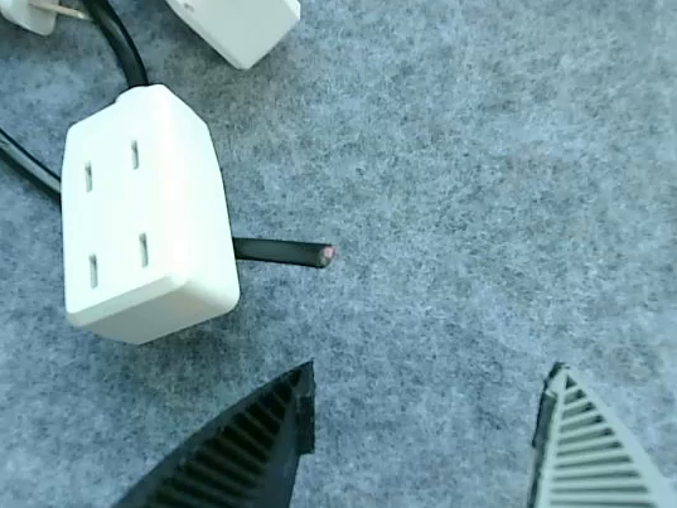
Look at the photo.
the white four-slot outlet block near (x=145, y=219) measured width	3.0 cm
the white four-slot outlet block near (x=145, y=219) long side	4.6 cm
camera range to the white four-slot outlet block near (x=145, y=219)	10.0 cm
